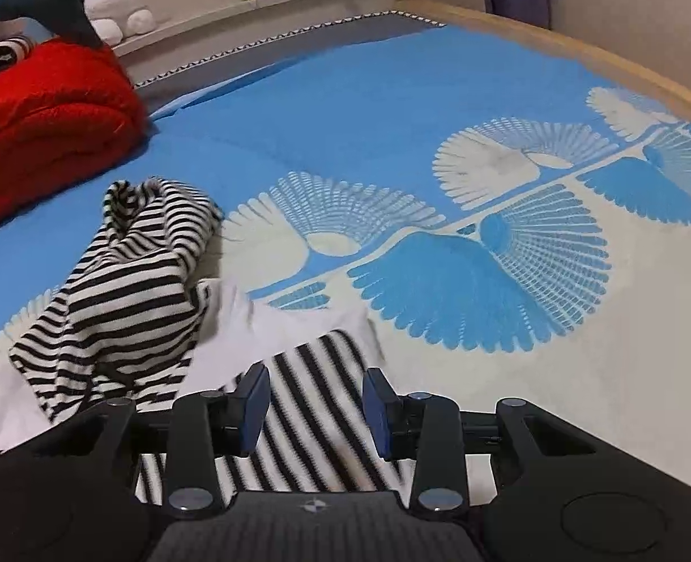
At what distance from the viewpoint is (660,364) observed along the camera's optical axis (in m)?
0.256

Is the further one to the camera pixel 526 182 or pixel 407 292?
pixel 526 182

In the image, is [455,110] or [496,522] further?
[455,110]

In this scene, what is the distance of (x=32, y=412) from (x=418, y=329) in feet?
1.175

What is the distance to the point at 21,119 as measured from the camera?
1.588 ft

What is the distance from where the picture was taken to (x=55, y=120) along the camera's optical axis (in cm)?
52.0

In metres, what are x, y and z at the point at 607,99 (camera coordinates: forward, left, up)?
(0.556, -0.442, 0.297)

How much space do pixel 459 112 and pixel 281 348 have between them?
448 mm

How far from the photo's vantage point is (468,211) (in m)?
0.411

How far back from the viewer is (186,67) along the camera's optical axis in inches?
39.38

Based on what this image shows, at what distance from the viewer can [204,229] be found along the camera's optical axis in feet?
1.309

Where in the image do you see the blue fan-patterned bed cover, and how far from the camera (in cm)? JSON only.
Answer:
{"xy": [378, 123], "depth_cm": 57.4}

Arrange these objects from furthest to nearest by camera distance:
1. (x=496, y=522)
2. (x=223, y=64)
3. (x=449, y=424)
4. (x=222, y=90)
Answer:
(x=223, y=64)
(x=222, y=90)
(x=449, y=424)
(x=496, y=522)

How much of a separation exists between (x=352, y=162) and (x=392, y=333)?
0.266 metres

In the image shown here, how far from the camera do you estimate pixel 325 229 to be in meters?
0.424

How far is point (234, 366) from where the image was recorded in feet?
1.028

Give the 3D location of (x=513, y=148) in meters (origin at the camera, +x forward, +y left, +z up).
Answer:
(0.483, -0.213, 0.165)

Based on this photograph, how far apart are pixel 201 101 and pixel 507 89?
597mm
